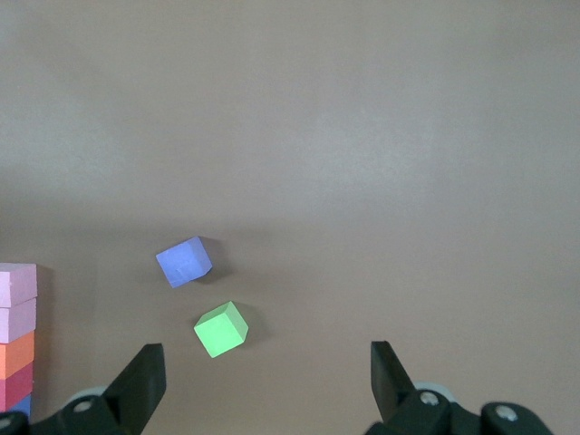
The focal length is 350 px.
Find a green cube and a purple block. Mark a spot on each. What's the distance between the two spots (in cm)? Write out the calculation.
Green cube: pixel (222, 328), depth: about 56.1 cm
Purple block: pixel (184, 263), depth: about 55.3 cm
Gap across the image: about 12.1 cm
Depth gap = 56.1 - 55.3 = 0.8 cm
Straight-line distance = sqrt(gap across the image^2 + depth gap^2) = sqrt(12.1^2 + 0.8^2) = 12.1 cm
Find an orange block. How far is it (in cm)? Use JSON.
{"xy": [16, 353], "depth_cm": 58.7}
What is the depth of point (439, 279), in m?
0.603
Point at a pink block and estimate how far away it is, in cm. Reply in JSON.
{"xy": [16, 276], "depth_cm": 56.3}
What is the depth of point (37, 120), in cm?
59.6
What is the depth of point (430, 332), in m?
0.613
